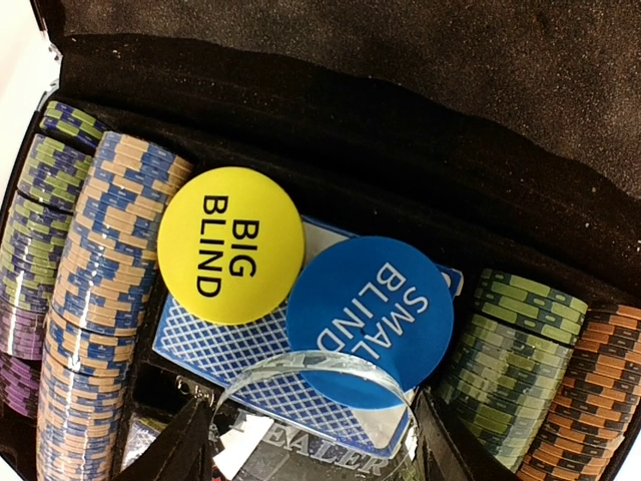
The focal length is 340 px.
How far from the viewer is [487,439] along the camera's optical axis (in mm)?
79

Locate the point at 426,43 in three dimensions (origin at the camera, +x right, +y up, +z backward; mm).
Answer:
(31, 54, -80)

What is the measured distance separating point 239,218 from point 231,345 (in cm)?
4.1

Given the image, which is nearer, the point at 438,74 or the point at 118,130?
the point at 438,74

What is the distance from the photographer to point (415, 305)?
3.74 inches

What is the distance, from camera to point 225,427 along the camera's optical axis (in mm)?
90

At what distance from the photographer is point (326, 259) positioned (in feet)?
0.328

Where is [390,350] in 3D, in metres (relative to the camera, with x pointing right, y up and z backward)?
(0.022, -0.032, -0.095)

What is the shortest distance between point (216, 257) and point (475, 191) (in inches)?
3.13

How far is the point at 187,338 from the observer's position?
10.9cm

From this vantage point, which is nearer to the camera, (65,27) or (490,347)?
(490,347)

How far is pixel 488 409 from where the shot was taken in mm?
81

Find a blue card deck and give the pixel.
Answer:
[220,346]

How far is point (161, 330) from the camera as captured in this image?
11.1cm

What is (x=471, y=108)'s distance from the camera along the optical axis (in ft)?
0.291

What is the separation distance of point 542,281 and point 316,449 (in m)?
0.083

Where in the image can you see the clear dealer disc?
(310, 406)

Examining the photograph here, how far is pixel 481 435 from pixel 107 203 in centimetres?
13.4
